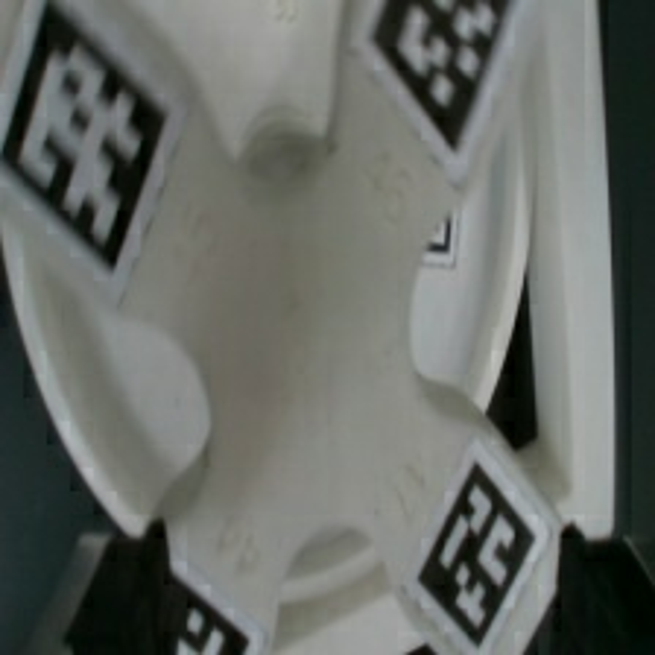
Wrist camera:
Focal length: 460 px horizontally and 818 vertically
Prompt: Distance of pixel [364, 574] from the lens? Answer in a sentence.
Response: It's about 21.3 centimeters away.

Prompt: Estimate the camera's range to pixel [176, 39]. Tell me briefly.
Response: Maybe 17.6 centimeters.

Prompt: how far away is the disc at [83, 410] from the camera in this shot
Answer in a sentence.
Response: Its depth is about 18.4 centimeters.

